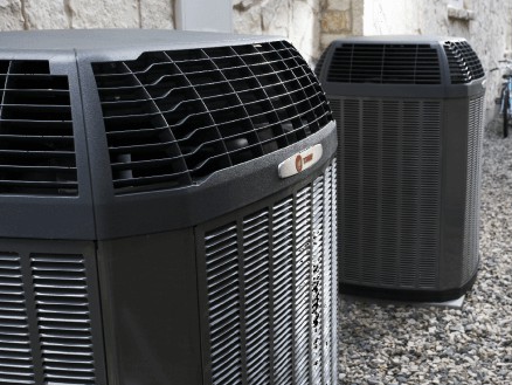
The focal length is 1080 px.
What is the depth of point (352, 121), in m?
4.530
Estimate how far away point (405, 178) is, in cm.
456.5
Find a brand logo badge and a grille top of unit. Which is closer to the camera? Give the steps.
Brand logo badge: at (301, 162), depth ≈ 281.0 cm
Grille top of unit: at (400, 61), depth ≈ 446.0 cm
Depths: 281.0 < 446.0
Closer: brand logo badge
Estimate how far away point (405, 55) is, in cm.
446.2
